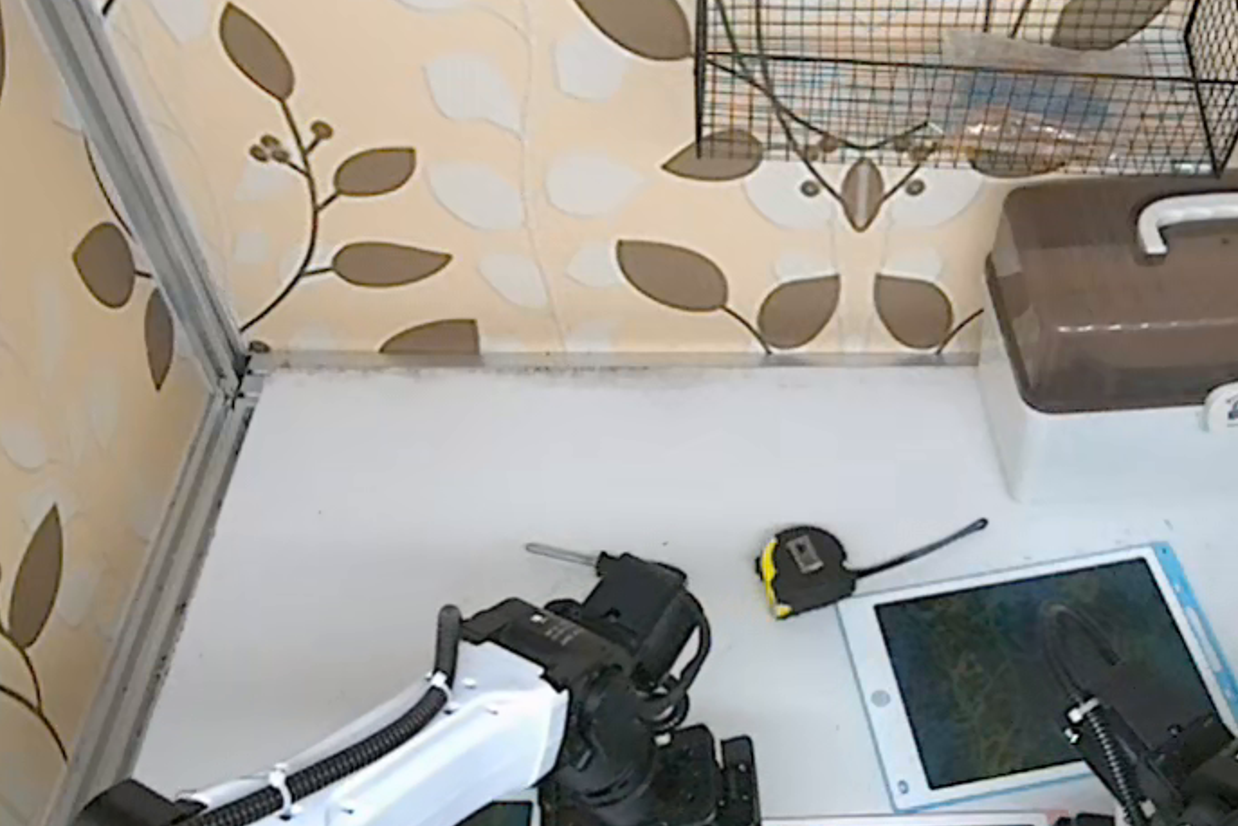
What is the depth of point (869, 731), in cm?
99.3
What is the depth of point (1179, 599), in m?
1.061
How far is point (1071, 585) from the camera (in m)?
1.076
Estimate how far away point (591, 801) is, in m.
0.748
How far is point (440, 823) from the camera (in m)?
0.567
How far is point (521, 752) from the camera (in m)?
0.618
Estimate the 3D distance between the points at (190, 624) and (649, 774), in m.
0.506
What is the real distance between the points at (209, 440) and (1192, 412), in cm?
87.9
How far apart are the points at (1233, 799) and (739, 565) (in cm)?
52.4
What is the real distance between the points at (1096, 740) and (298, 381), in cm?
84.3
